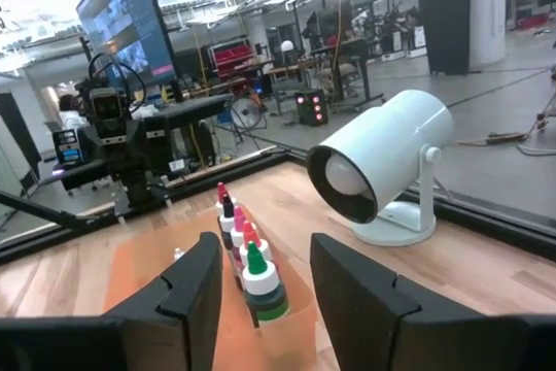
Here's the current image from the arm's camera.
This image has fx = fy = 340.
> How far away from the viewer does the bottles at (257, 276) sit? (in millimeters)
Approx. 259 mm.
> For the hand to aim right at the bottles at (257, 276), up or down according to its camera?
Down.
